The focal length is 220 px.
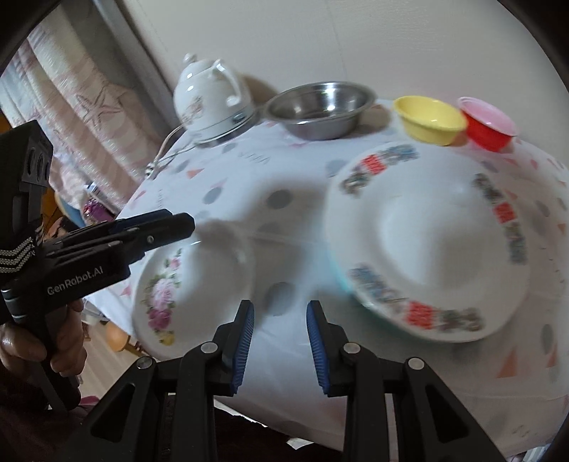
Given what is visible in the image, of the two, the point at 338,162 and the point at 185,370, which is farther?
the point at 338,162

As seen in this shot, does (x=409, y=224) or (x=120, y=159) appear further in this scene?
(x=120, y=159)

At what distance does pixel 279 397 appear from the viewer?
134 mm

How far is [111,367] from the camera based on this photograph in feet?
3.373

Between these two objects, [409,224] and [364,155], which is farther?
[364,155]

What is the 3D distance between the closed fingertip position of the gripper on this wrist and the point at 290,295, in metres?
0.050

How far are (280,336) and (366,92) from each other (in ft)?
1.117

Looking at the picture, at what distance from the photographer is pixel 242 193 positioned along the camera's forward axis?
267mm

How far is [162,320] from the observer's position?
7.52 inches

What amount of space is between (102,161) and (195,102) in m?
0.364

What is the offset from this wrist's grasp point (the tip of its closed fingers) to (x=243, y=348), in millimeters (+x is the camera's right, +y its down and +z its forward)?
(-17, 6, -45)

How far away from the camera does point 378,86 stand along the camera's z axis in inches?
12.20

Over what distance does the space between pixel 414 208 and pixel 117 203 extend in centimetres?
74.3

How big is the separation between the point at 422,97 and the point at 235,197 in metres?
0.336

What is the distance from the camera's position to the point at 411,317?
111mm

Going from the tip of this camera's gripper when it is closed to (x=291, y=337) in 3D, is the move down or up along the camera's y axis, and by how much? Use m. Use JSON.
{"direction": "down", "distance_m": 0.033}

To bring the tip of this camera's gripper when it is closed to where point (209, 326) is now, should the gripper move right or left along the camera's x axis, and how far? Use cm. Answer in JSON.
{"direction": "left", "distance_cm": 6.3}

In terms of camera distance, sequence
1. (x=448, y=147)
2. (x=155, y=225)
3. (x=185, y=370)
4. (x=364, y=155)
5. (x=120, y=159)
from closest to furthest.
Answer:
(x=185, y=370)
(x=155, y=225)
(x=364, y=155)
(x=448, y=147)
(x=120, y=159)

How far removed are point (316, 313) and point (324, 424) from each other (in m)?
0.093

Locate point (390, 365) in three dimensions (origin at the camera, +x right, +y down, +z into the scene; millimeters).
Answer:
(42, 45, 67)

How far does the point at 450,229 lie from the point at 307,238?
0.453ft

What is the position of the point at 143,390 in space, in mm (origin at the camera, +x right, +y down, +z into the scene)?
(-44, 46, 49)

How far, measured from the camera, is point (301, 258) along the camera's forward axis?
0.639ft

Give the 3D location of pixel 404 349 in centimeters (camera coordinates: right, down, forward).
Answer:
(8.9, 7.4, 12.7)

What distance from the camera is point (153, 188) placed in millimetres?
373

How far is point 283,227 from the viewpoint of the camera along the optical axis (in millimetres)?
220

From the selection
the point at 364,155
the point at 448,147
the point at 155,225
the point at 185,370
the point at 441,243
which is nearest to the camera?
the point at 185,370
